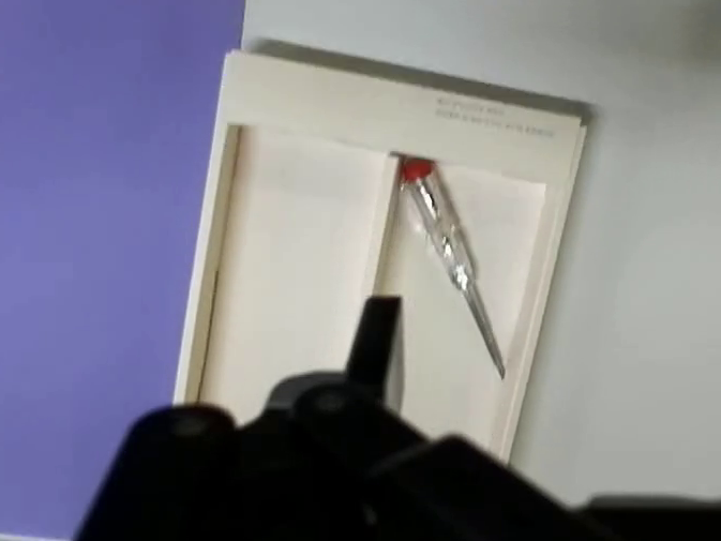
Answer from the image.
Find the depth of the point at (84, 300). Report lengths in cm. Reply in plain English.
The point at (84, 300) appears at a camera distance of 45.7 cm.
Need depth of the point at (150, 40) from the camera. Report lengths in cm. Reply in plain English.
The camera sees the point at (150, 40) at a depth of 42.3 cm.
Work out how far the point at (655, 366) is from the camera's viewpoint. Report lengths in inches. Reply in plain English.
Measured from the camera, the point at (655, 366) is 17.6 in away.
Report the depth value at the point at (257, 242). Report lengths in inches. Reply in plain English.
From the lens, the point at (257, 242) is about 17.2 in away.
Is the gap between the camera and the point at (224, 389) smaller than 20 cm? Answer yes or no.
No
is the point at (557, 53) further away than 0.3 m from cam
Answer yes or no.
Yes
